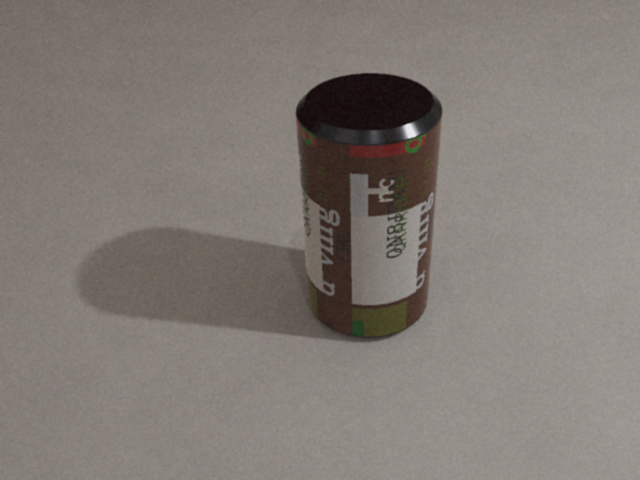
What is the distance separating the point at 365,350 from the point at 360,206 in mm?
87

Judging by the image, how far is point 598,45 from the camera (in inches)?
25.48

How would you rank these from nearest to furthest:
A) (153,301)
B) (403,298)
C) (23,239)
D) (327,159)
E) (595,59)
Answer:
(327,159), (403,298), (153,301), (23,239), (595,59)

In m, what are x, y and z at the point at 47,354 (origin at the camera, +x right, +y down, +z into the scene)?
(-0.143, 0.060, 0.352)

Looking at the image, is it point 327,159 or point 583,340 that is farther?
point 583,340

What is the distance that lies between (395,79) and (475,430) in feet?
0.545

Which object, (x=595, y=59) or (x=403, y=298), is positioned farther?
(x=595, y=59)

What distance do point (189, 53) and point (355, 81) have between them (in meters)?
0.402

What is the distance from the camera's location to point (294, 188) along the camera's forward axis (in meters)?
0.469

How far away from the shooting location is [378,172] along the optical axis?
0.936 ft

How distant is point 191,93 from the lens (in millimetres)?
598

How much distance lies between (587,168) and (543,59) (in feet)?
0.636

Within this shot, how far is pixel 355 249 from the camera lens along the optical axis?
1.023ft

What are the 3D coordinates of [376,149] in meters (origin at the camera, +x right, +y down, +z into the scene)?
(0.023, -0.038, 0.278)

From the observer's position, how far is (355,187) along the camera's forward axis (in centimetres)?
29.1

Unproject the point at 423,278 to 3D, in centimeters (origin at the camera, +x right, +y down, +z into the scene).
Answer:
(5.3, 2.0, 34.0)

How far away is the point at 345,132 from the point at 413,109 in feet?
0.113

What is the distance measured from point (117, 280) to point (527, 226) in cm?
25.4

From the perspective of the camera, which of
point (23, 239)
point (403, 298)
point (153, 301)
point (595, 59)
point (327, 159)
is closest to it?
point (327, 159)

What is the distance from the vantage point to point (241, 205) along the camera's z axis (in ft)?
1.491

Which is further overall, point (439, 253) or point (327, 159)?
point (439, 253)

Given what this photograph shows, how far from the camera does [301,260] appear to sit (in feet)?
1.329

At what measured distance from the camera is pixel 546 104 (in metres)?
0.554
